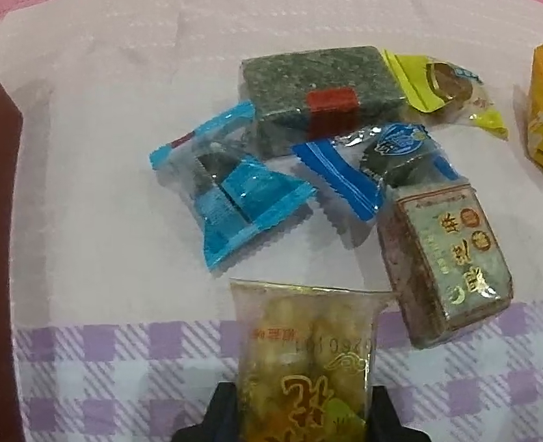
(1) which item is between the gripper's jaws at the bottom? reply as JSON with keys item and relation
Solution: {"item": "clear packet with yellowish-green contents", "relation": "between the gripper jaws"}
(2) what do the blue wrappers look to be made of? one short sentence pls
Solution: They look like shiny plastic or foil.
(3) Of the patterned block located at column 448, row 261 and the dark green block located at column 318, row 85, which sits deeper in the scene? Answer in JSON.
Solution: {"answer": "dark green block"}
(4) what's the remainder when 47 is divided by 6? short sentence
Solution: The remainder is 5.
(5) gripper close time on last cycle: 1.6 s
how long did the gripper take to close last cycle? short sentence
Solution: The gripper took 1.6 s to close.
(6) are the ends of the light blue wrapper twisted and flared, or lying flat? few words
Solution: twisted and flared out
